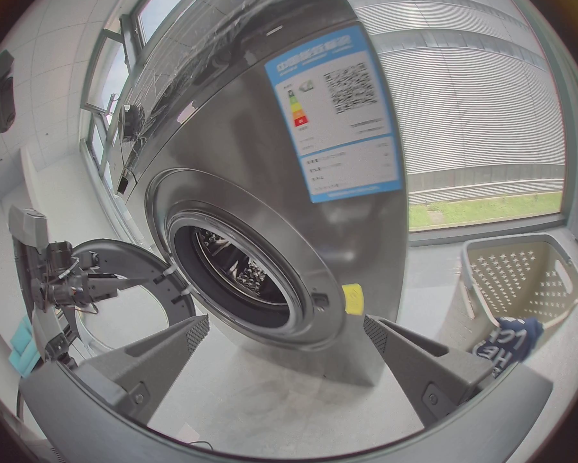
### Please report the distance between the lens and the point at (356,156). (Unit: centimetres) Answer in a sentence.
Relative to the camera, the point at (356,156) sits at a depth of 10.1 centimetres.

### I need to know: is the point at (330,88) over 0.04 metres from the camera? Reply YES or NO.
YES.

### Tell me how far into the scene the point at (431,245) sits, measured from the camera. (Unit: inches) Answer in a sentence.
From the lens, the point at (431,245) is about 29.8 inches away.

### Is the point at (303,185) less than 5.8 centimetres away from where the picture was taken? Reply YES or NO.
NO.

